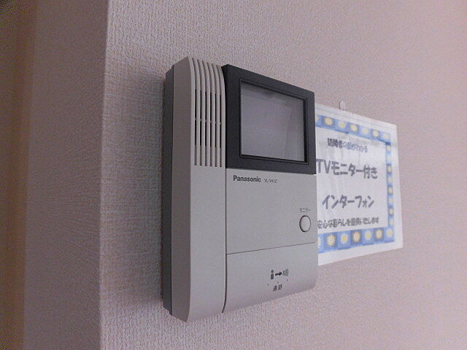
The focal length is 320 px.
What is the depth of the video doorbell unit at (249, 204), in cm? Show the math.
Edges: (194, 58), (193, 321)
True size ≈ 24.7 cm
Size in the image = √((194 - 193)² + (321 - 58)²) = 263 px
Depth = focal length · true size / size in the image = 320 · 24.7 / 263 = 30.1 cm
